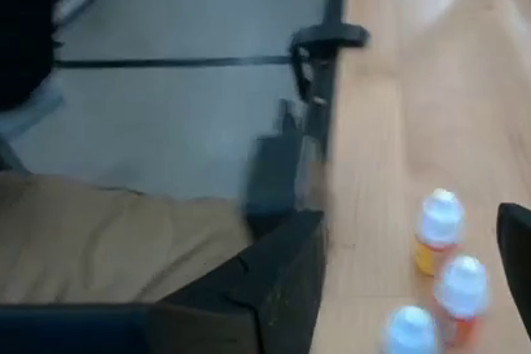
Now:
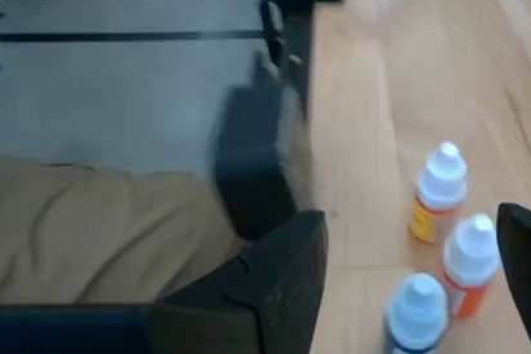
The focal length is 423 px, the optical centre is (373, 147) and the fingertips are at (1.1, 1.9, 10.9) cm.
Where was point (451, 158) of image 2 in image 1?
[446, 204]
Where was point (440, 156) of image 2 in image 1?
[436, 201]
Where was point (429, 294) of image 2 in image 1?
[418, 323]
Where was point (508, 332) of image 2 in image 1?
out of view
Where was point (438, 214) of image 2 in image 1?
[437, 251]
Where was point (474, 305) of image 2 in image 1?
[467, 335]
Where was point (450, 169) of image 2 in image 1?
[445, 212]
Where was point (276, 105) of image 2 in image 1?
[296, 153]
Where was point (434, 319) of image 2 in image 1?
[428, 346]
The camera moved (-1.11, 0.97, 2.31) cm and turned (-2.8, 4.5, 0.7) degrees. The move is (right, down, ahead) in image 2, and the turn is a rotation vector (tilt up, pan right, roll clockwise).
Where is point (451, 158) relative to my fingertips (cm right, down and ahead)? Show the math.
Match in image 1: (446, 204)
Lens distortion: small
Without the rotation = (446, 204) rotated by (2.8, -4.5, -0.7) degrees = (412, 182)
Disparity in x = 412 - 451 = -39 px
Pixels from centre = 412 - 373 = 39 px
Depth = (focal length * move right - pixels from centre * move ahead) / disparity = (423 * (-1.11) - 39 * 2.31) / (-39) = (-469.53 - 90.09) / (-39) = -559.62 / (-39) = 14.3 cm
Right of the camera = (x - centre x) * depth / focal length = (451 - 373) * 14.3 / 423 = 2.6 cm
Down from the camera = (y - centre y) * depth / focal length = (158 - 147) * 14.3 / 423 = 0.4 cm
Offset = (right, down, depth) - fingertips = (2.6, 0.4, 14.3) - (1.1, 1.9, 10.9) = (1.5, -1.5, 3.4) cm
Between the fingers? no
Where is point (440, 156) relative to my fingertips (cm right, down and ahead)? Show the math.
Match in image 1: (436, 201)
Lens distortion: small
Without the rotation = (436, 201) rotated by (2.8, -4.5, -0.7) degrees = (403, 179)
Disparity in x = 403 - 440 = -37 px
Pixels from centre = 403 - 373 = 30 px
Depth = (focal length * move right - pixels from centre * move ahead) / disparity = (423 * (-1.11) - 30 * 2.31) / (-37) = (-469.53 - 69.3) / (-37) = -538.83 / (-37) = 14.6 cm
Right of the camera = (x - centre x) * depth / focal length = (440 - 373) * 14.6 / 423 = 2.3 cm
Down from the camera = (y - centre y) * depth / focal length = (156 - 147) * 14.6 / 423 = 0.3 cm
Offset = (right, down, depth) - fingertips = (2.3, 0.3, 14.6) - (1.1, 1.9, 10.9) = (1.2, -1.6, 3.7) cm
Between the fingers? no
